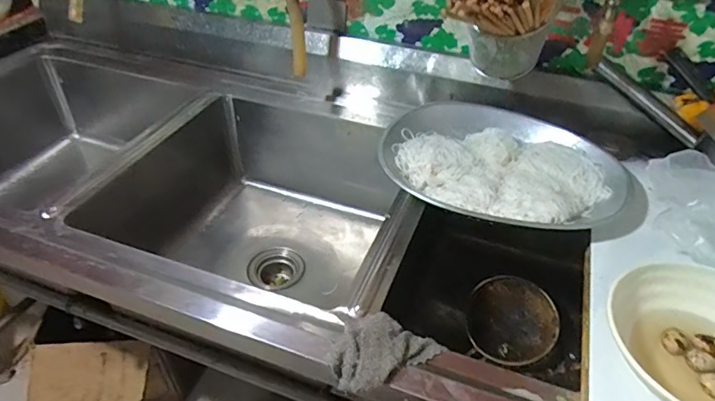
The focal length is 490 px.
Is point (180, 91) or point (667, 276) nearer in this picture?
point (667, 276)

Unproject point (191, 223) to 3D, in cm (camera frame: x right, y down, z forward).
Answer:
(-34.2, 4.7, 101.4)

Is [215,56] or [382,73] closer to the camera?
[382,73]

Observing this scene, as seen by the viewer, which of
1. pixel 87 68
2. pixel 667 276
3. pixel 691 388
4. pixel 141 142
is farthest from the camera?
pixel 87 68

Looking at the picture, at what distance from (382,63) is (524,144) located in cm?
33.8

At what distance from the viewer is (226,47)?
112.6 cm

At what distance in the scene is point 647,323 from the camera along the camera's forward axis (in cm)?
53.7

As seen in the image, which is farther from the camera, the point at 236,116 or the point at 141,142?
the point at 236,116

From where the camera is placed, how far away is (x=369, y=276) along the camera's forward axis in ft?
2.213

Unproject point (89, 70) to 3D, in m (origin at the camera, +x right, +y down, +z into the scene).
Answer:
(-0.683, -0.332, 1.257)

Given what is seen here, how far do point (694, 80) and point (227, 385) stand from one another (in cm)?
122.5

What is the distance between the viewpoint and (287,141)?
1.094 meters

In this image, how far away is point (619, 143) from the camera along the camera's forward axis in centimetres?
84.6

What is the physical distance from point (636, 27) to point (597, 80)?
0.105 meters

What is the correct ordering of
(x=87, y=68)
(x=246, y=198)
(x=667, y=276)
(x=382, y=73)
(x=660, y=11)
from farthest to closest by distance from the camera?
(x=87, y=68), (x=246, y=198), (x=382, y=73), (x=660, y=11), (x=667, y=276)

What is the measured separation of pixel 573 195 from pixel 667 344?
0.268 meters

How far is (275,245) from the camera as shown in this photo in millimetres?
1053

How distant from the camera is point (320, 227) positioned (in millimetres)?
1103

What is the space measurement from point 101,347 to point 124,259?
0.557 meters

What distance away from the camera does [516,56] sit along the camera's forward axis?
850 mm

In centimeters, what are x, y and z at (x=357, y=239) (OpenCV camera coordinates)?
(-0.1, 8.6, 109.5)

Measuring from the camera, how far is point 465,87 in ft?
3.097

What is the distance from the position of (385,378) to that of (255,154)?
68.8 cm
